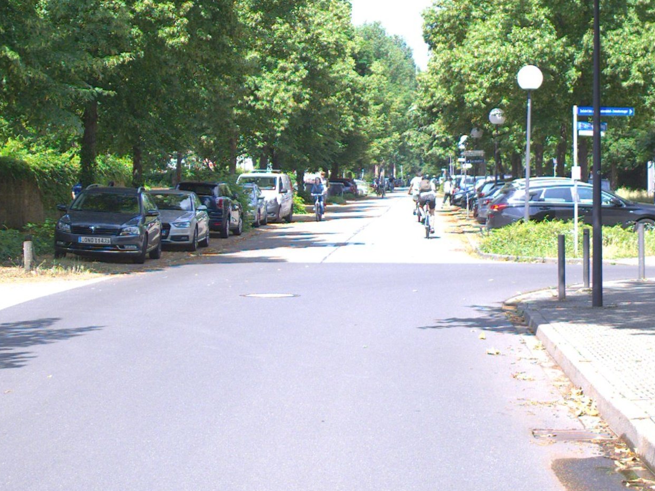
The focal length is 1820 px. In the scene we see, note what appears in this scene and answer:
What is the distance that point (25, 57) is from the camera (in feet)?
96.2

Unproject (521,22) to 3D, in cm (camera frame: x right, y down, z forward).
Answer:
(524, -599, 4917)

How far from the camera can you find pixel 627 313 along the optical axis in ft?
63.4

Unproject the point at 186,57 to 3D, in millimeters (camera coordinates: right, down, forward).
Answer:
(-3706, -4926, 47680)

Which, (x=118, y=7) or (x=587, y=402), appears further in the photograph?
(x=118, y=7)

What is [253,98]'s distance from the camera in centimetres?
5735

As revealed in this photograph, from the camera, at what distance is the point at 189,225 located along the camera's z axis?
42.4 meters

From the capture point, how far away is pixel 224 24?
1596 inches

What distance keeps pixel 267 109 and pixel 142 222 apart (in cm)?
3509

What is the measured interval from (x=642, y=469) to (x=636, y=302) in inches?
455

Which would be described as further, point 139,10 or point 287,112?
point 287,112

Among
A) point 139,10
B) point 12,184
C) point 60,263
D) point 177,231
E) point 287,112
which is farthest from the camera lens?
point 287,112

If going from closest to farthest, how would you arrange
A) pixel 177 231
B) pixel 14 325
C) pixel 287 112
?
pixel 14 325
pixel 177 231
pixel 287 112

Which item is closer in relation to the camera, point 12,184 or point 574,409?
point 574,409

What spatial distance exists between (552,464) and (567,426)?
1592 millimetres

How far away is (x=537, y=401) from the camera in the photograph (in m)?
13.1

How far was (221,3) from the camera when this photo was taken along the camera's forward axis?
132 feet

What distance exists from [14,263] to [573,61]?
20.6 m

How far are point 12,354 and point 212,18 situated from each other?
24.5 meters

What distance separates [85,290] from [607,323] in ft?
31.6

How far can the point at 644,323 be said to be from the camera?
18.0m

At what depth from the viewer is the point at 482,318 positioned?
65.4ft

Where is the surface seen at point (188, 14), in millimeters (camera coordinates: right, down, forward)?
(-2971, -4893, 38629)
